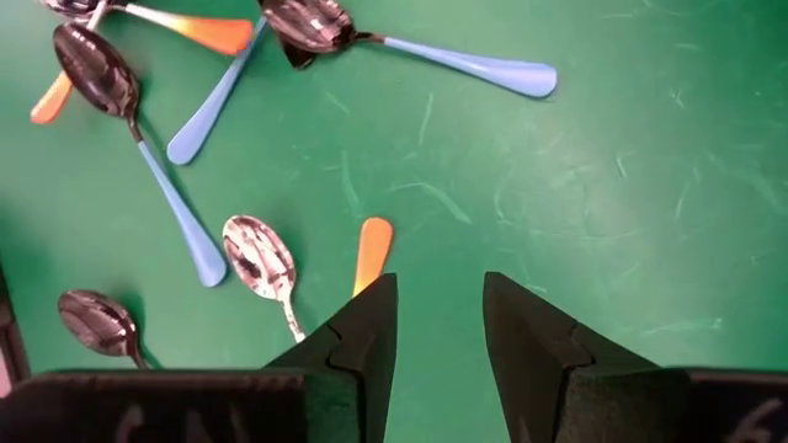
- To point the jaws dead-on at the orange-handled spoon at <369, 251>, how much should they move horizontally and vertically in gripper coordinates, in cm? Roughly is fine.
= left 3, down 4
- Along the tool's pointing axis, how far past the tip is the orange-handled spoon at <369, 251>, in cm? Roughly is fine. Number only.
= 11
